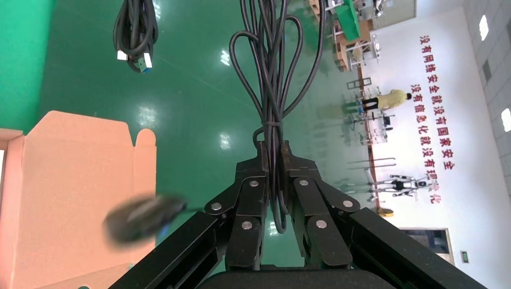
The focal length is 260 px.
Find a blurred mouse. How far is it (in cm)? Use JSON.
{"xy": [141, 217], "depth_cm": 53.8}
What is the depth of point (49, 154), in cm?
41.8
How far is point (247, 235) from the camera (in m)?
0.086
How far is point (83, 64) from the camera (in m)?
0.546
